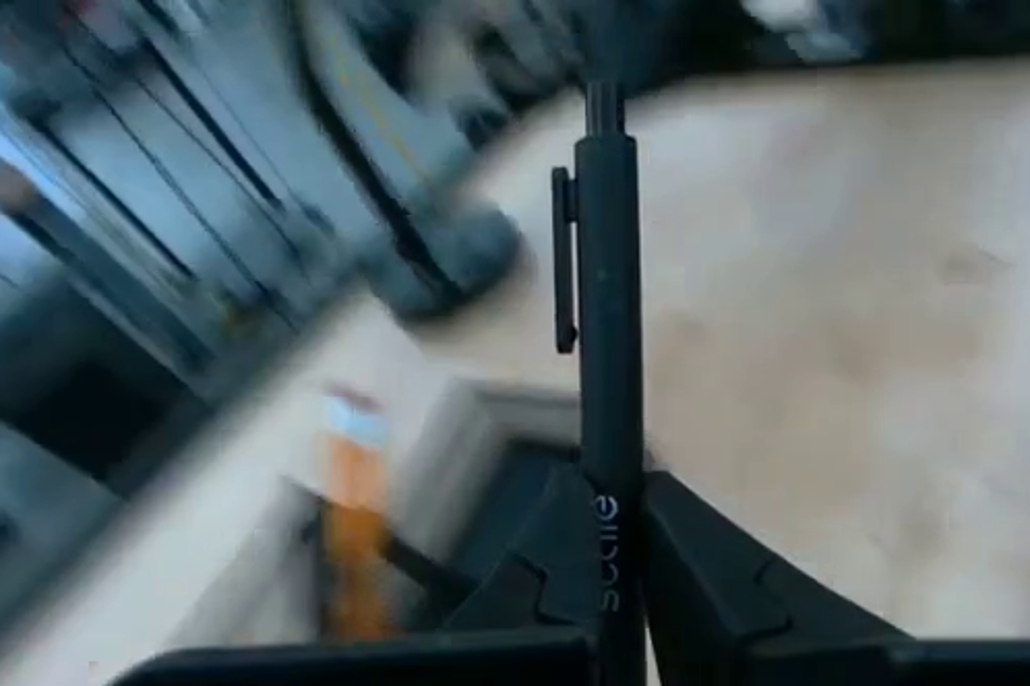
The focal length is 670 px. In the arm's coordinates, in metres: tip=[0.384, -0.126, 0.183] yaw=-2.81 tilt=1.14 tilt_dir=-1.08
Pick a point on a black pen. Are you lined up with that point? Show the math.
Black pen: pixel (604, 310)
Going straight down, the gripper lands at: (619, 495)
Gap right in the image ≈ 0.006 m (measured parallel to the ground, though from here the point appears left of the landing spot)
Gap up in the image ≈ 0.012 m
Image right, in the arm's axes = (cos(yaw), sin(yaw)) = (cos(-2.81), sin(-2.81)) = (-0.946, -0.326)
Image up, in the arm's axes = (-sin(yaw), cos(yaw)) = (0.326, -0.946)
Move = gap right * image right + gap up * image up = 0.006 * (-0.946, -0.326) + 0.012 * (0.326, -0.946) = (-0.002, -0.013) m
Goal = tip + move = (0.384, -0.126) + (-0.002, -0.013) = (0.382, -0.139) m
Distance to move = sqrt((-0.002)^2 + (-0.013)^2) = 0.013 m
Lined up (within 0.02 m)? 0.013 < 0.02, so yes
